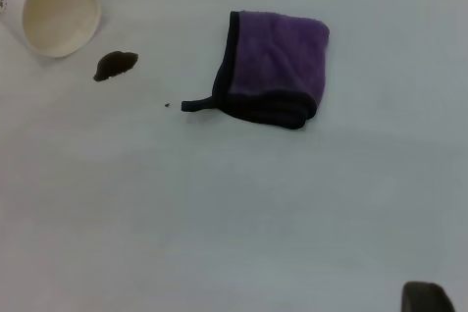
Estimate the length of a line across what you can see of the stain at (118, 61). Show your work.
Real span ≈ 4.3 cm
Endpoints: (96, 70), (137, 55)
Span in pixels = √((137 - 96)² + (70 - 55)²) = 44 px
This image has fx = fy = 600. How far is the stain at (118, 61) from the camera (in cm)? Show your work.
Distance = focal length · real span / span in pixels = 600 · 4.3 / 44 = 58.6 cm
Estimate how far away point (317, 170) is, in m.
0.543
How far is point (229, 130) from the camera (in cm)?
56.7
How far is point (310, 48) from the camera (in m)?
0.597
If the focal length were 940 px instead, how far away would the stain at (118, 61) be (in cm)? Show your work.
Distance = focal length · real span / span in pixels = 940 · 4.3 / 44 = 91.9 cm
